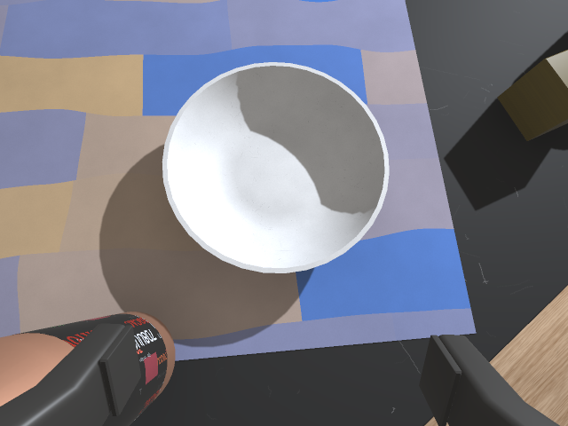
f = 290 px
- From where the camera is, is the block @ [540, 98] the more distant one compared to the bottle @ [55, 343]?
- yep
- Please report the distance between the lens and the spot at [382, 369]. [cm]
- 18.8 cm
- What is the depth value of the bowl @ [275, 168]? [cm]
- 21.2 cm
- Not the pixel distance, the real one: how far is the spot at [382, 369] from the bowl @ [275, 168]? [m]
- 0.154 m
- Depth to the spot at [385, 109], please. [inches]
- 9.2 in
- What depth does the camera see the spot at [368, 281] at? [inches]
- 7.9 in
